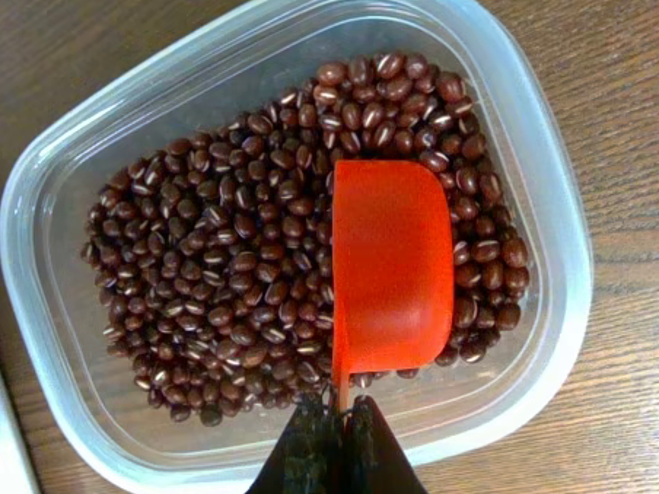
The photo places the point at (449, 194) at a depth of 128 mm.
The point at (223, 293) appears at a camera distance of 151 mm.
Looking through the camera, the point at (611, 321) is about 158 mm away.
The distance between the lens and the point at (168, 366) is 164 mm.
